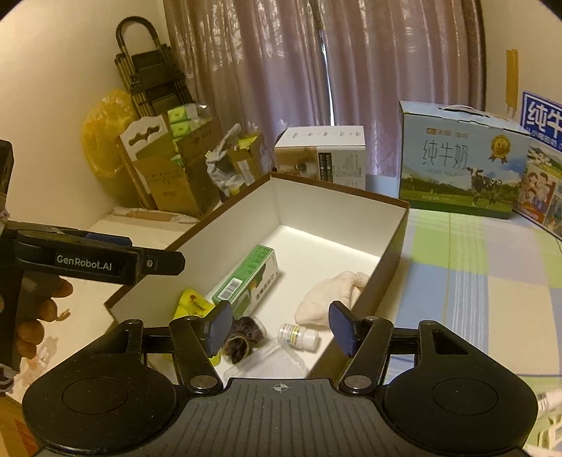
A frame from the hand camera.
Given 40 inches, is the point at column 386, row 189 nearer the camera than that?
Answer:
Yes.
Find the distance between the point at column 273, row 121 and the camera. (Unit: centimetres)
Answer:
Approx. 146.6 centimetres.
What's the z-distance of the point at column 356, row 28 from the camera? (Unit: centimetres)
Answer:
Approx. 91.6 centimetres.
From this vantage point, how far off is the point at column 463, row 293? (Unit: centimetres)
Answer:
Approx. 31.2 centimetres.
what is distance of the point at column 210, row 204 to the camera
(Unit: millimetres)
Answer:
Approx. 1190 millimetres.
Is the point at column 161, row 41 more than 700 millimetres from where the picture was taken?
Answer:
Yes.
